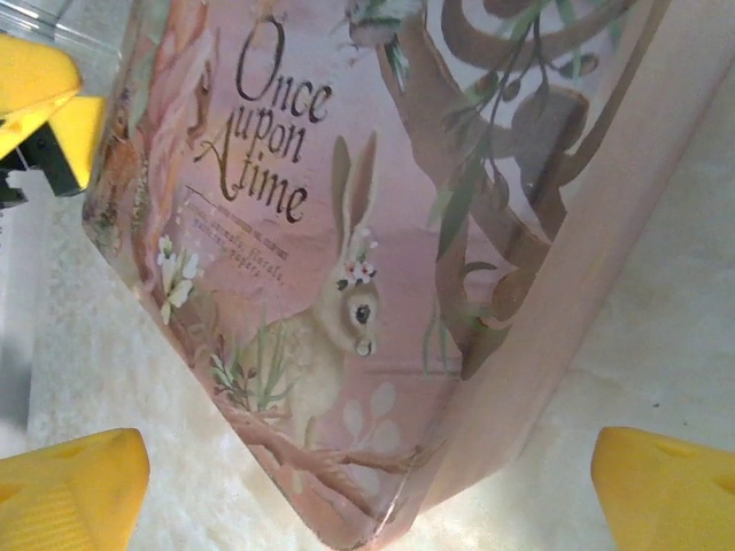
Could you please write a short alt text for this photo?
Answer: A pink, storybook-style container decorated with a rabbit and branches lies on a pale surface, with yellow gripper parts at the edges.
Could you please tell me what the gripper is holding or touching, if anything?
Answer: It doesn't appear to be holding anything.
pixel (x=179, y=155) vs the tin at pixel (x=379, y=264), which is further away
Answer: Pixel (x=179, y=155)
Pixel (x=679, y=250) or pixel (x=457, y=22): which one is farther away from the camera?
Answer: Pixel (x=679, y=250)
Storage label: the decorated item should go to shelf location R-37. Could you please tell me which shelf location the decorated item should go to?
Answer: Shelf location R-37.
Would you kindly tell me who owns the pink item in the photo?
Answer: I'm sorry, but the photo doesn't show who owns it, so I can't tell.
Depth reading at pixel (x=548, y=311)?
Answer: 109 mm
